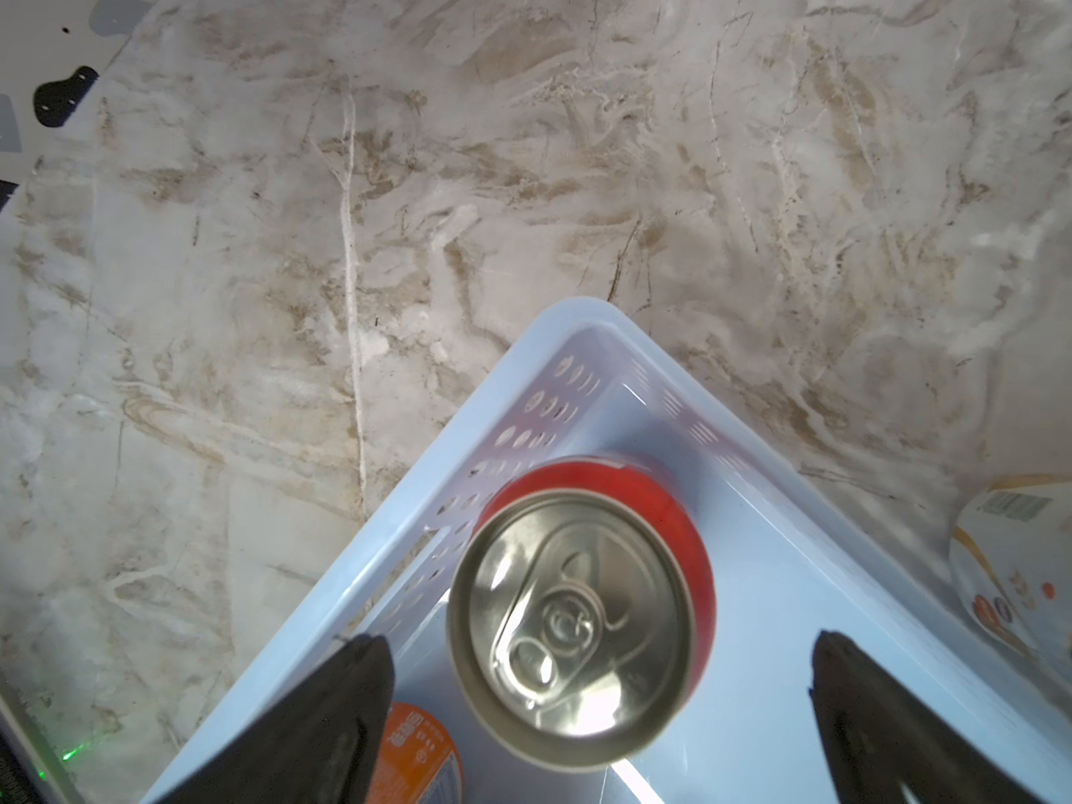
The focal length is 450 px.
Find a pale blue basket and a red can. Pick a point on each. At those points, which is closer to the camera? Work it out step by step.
Pale blue basket: at (827, 579), depth ≈ 19.3 cm
Red can: at (581, 607), depth ≈ 9.9 cm
Comparison: 9.9 < 19.3
Closer: red can
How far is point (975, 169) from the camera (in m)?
0.199
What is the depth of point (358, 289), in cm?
24.2
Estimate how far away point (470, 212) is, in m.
0.235
